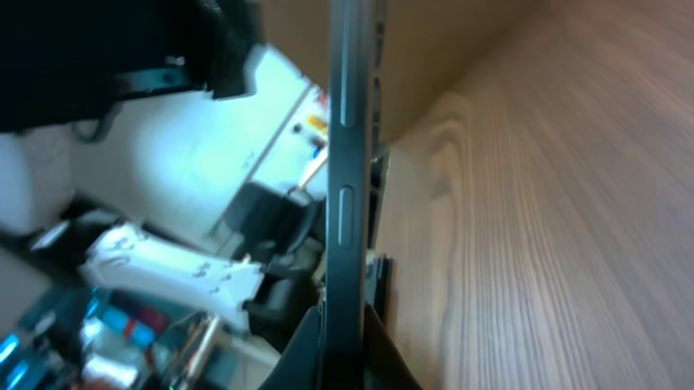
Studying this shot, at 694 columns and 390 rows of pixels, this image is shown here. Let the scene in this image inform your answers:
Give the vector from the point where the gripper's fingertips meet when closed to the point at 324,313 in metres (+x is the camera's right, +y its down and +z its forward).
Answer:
(-0.004, -0.010, -0.022)

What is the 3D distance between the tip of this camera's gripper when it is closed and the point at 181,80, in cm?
14.1

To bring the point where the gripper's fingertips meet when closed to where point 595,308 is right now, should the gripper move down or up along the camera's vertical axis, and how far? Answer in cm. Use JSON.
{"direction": "down", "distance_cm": 4.5}

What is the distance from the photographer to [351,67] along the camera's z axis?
6.5 cm

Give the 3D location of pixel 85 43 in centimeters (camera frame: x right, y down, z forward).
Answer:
(-10.8, -6.3, 14.5)

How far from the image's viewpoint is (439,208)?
492 millimetres

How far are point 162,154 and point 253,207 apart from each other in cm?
100.3

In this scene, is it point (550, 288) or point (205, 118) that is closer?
point (550, 288)

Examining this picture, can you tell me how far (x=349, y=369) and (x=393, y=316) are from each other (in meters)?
0.405

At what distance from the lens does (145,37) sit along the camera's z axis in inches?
6.21

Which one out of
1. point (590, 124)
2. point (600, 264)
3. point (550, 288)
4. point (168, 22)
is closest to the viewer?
point (168, 22)

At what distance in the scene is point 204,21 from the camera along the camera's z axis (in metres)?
0.152

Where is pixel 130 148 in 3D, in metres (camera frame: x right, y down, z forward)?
(-1.872, -0.396, 3.071)

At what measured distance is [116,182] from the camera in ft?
10.367

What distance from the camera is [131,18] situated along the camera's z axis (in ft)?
0.503

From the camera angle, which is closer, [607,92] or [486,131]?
[607,92]

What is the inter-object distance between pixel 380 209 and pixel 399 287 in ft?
0.756

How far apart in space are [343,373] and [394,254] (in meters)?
0.477

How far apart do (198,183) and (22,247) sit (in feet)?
9.869

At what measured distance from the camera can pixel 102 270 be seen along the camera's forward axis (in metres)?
0.383

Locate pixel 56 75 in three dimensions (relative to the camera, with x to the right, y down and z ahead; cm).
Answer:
(-11.6, -4.8, 14.0)

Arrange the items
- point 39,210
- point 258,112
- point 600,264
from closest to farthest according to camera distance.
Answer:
point 600,264
point 39,210
point 258,112

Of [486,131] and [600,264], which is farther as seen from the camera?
[486,131]

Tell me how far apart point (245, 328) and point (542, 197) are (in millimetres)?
328

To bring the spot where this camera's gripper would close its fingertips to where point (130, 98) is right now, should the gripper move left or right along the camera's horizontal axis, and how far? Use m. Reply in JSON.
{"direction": "left", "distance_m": 0.097}

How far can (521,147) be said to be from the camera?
40.7cm

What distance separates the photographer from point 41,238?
378 mm
